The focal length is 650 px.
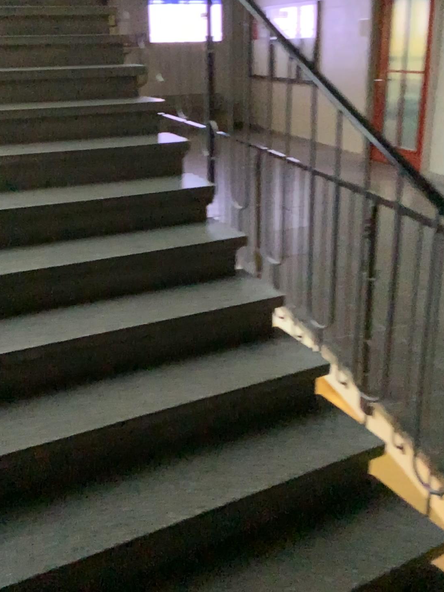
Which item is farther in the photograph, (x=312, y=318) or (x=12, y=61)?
(x=312, y=318)

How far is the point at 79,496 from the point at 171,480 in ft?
0.87

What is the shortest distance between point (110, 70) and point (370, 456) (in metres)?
2.52

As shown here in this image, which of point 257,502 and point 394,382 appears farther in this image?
point 394,382

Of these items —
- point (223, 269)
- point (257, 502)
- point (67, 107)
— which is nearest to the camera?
point (257, 502)

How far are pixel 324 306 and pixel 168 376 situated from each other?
1596 mm

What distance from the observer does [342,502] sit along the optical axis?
2083mm

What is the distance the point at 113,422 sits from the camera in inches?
77.4

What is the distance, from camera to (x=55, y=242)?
2604 mm

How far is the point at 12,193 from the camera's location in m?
2.69

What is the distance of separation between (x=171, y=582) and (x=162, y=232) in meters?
1.37

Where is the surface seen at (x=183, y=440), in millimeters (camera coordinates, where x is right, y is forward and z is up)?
(-124, 2116, -469)

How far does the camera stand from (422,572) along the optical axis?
1945mm

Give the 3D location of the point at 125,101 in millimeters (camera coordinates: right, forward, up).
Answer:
(-497, 3280, 1003)

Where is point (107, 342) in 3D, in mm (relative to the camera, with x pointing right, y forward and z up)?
(-394, 2225, -161)

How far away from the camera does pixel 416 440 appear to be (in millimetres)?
2317

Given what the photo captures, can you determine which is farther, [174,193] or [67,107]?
[67,107]

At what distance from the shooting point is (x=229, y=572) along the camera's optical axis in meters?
1.81

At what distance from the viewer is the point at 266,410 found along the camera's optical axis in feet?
7.40

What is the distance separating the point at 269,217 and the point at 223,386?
1764mm

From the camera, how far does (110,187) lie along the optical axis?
2813 millimetres

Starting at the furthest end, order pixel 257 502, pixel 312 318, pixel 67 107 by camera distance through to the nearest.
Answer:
1. pixel 312 318
2. pixel 67 107
3. pixel 257 502

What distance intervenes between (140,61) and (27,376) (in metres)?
2.02
